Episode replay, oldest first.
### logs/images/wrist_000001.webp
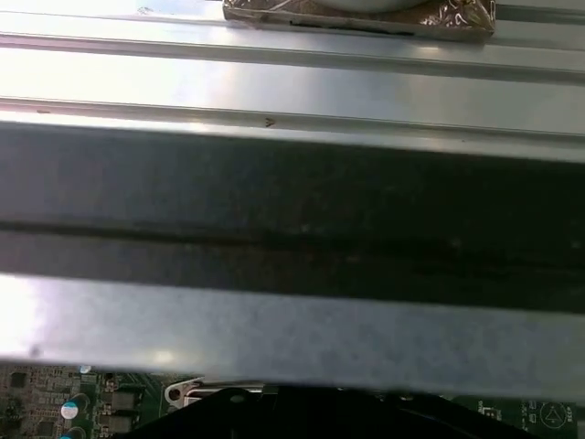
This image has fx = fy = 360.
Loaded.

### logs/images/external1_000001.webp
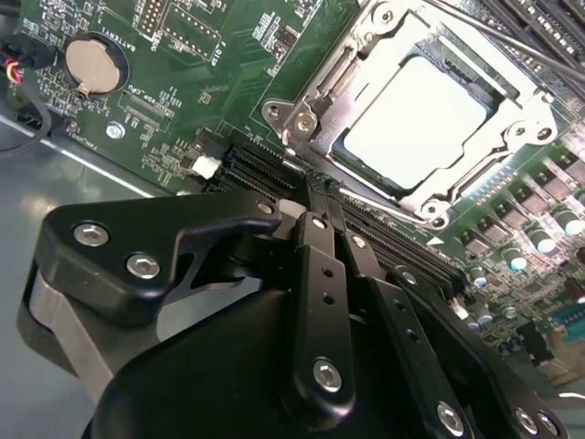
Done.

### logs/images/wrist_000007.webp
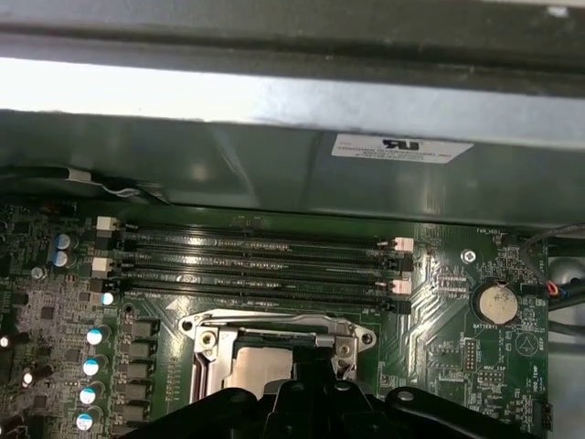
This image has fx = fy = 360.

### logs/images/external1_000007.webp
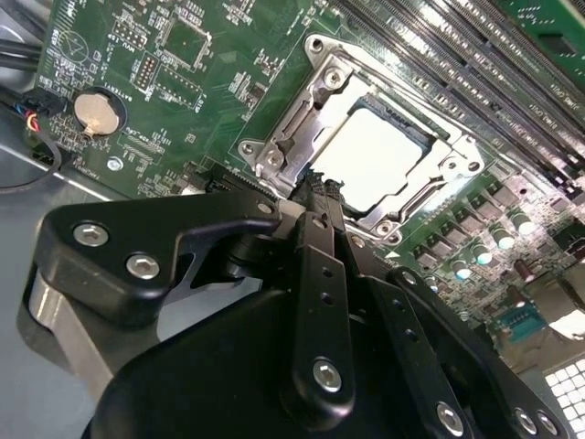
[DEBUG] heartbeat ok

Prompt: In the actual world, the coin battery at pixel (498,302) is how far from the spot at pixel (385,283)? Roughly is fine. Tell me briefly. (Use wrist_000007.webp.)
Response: 2 inches

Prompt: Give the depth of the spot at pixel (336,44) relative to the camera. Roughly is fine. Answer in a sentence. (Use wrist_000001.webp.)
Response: It's roughly 8 inches from the lens.

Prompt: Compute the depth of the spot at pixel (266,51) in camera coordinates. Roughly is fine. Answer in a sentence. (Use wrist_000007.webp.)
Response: That's 2 inches.

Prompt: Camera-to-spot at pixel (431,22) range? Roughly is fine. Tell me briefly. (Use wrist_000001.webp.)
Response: Maybe 8 inches.

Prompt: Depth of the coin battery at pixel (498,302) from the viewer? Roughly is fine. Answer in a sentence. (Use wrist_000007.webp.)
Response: The coin battery at pixel (498,302) sits about 7 inches away.

